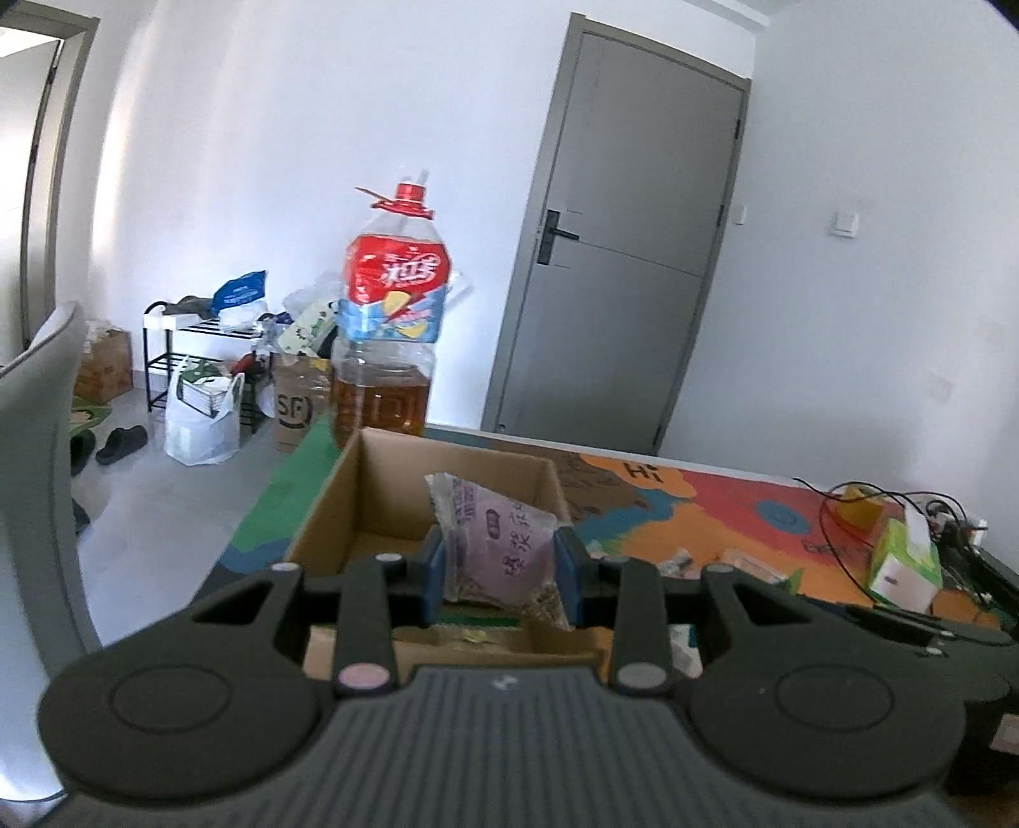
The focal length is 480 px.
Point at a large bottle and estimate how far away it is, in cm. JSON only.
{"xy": [398, 263], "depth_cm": 44.1}
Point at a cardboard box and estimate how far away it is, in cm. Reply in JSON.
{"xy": [104, 378], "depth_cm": 174.1}
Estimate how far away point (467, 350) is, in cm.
205.0
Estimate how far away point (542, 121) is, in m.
1.670
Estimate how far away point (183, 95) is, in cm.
143.7
